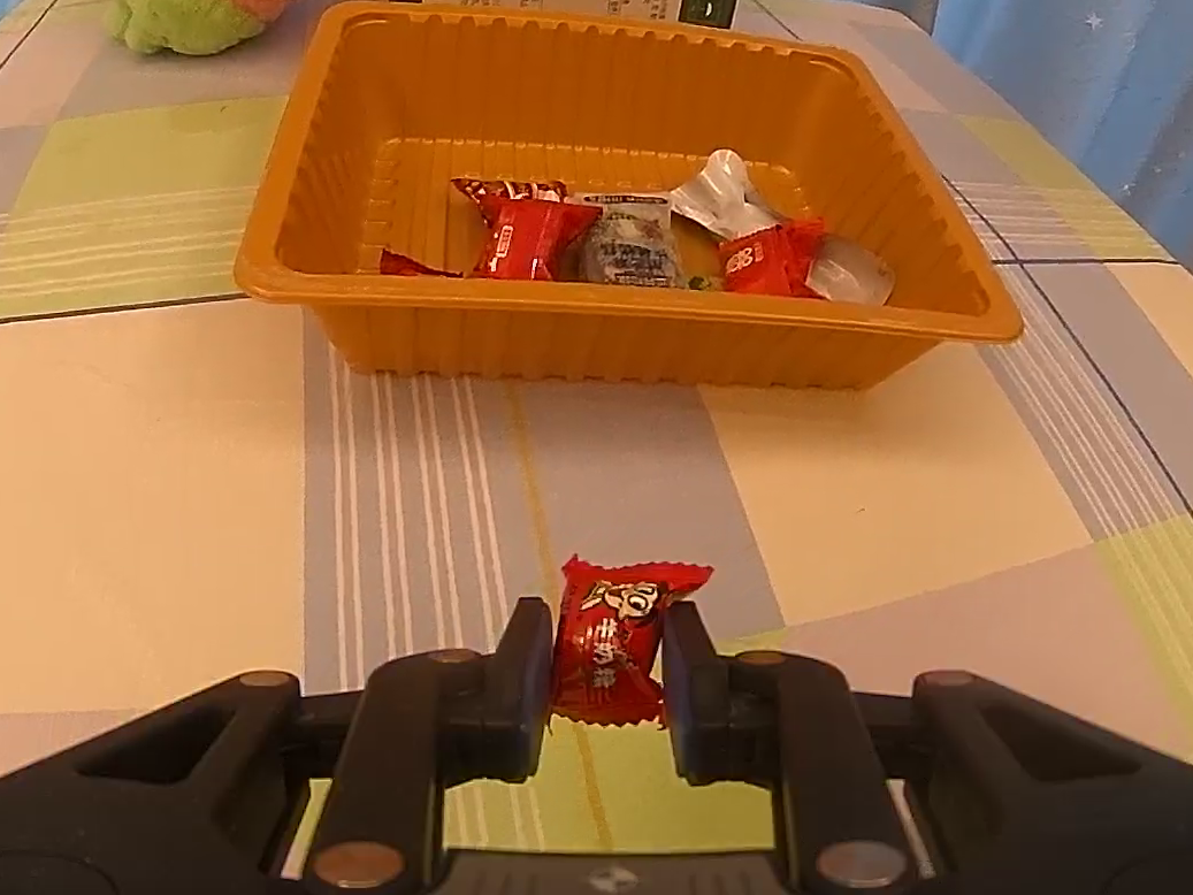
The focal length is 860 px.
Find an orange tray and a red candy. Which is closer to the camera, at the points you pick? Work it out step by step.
Orange tray: pixel (406, 100), depth: about 39.2 cm
Red candy: pixel (611, 614), depth: about 14.9 cm
Comparison: 14.9 < 39.2
Closer: red candy
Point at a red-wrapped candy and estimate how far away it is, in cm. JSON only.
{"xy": [771, 261], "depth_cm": 32.5}
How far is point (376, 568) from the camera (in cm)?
25.3
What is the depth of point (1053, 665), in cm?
26.3
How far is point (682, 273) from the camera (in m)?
0.337
